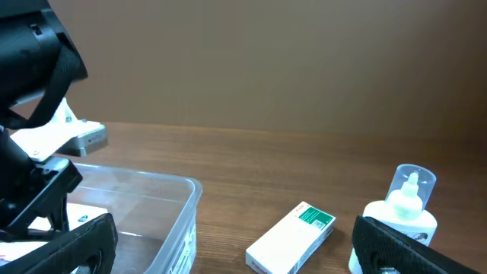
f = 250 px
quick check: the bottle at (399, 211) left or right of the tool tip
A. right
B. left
A
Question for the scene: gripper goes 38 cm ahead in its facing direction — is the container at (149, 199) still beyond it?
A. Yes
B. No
B
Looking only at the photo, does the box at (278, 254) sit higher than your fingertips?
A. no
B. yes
A
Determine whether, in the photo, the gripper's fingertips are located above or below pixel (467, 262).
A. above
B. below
A
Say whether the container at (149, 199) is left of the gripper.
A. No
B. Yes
B
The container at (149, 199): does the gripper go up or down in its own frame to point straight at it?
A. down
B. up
A
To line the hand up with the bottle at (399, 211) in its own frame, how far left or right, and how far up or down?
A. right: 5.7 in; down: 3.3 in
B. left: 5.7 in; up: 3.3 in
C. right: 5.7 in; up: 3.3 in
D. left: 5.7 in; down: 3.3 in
A
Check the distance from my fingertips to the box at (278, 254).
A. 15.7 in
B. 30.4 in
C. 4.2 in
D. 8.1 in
D
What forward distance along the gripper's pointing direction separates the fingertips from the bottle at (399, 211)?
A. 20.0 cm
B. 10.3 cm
B
